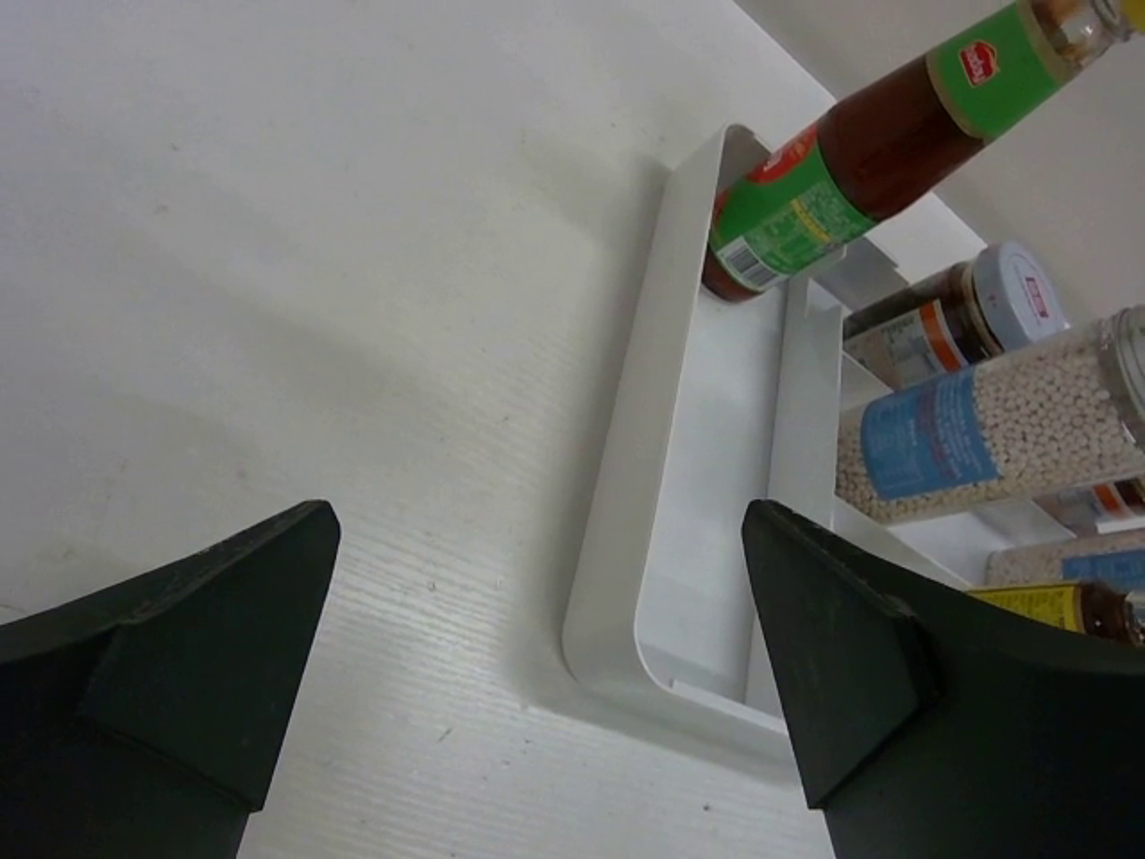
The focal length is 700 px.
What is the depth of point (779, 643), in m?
0.128
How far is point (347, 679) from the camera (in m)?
0.204
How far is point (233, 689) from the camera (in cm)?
10.5
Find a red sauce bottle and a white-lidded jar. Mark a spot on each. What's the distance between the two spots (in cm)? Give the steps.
Red sauce bottle: at (907, 129), depth ~ 26.0 cm
White-lidded jar: at (1043, 419), depth ~ 24.9 cm
Gap in the image plane ~ 11.8 cm
Depth gap = 26.0 - 24.9 = 1.1 cm
Total distance = sqrt(gap in the image plane**2 + depth gap**2) = sqrt(11.8**2 + 1.1**2) = 11.9 cm
